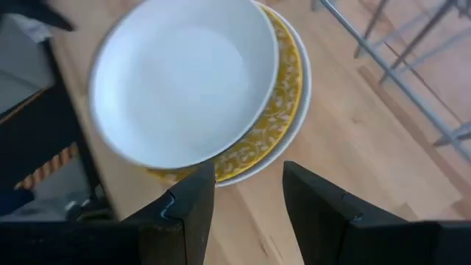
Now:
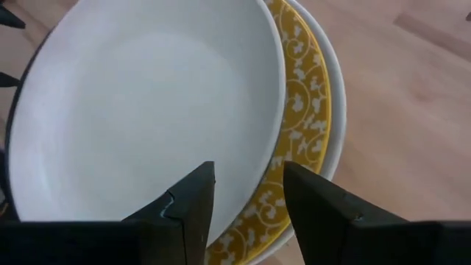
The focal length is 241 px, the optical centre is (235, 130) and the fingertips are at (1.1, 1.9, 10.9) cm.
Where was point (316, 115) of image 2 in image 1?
[286, 112]
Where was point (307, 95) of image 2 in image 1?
[285, 98]
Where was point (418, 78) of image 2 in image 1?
[356, 107]
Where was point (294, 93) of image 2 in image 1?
[279, 95]
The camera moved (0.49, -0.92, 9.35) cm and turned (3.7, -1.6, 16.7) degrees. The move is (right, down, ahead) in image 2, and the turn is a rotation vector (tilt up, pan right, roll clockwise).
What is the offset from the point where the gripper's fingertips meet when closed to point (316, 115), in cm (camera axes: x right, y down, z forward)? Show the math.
Same point in image 1: (286, 112)
Lens distortion: small
With the camera's turn undone = (286, 112) rotated by (-3.7, 1.6, -16.7) degrees = (288, 112)
Shift in x = 288 - 316 = -28 px
Pixels from centre = 288 - 235 = 53 px
Depth = (focal length * move right - pixels from centre * move ahead) / shift = (241 * 0.49 - 53 * 9.35) / (-28) = (118.09 - 495.55) / (-28) = -377.46 / (-28) = 13.5 cm
Right of the camera = (x - centre x) * depth / focal length = (316 - 235) * 13.5 / 241 = 4.5 cm
Down from the camera = (y - centre y) * depth / focal length = (115 - 130) * 13.5 / 241 = -0.8 cm
From the fingertips = (right, down, depth) - fingertips = (4.5, -0.8, 13.5) - (1.1, 1.9, 10.9) = (3.4, -2.7, 2.6) cm
Is that point where the fingertips would close? no
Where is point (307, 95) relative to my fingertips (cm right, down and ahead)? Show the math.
Same point in image 1: (285, 98)
Lens distortion: small
With the camera's turn undone = (285, 98) rotated by (-3.7, 1.6, -16.7) degrees = (282, 99)
Shift in x = 282 - 307 = -25 px
Pixels from centre = 282 - 235 = 47 px
Depth = (focal length * move right - pixels from centre * move ahead) / shift = (241 * 0.49 - 47 * 9.35) / (-25) = (118.09 - 439.45) / (-25) = -321.36 / (-25) = 12.9 cm
Right of the camera = (x - centre x) * depth / focal length = (307 - 235) * 12.9 / 241 = 3.9 cm
Down from the camera = (y - centre y) * depth / focal length = (95 - 130) * 12.9 / 241 = -1.9 cm
From the fingertips = (right, down, depth) - fingertips = (3.9, -1.9, 12.9) - (1.1, 1.9, 10.9) = (2.8, -3.8, 2.0) cm
Is that point where the fingertips would close? no
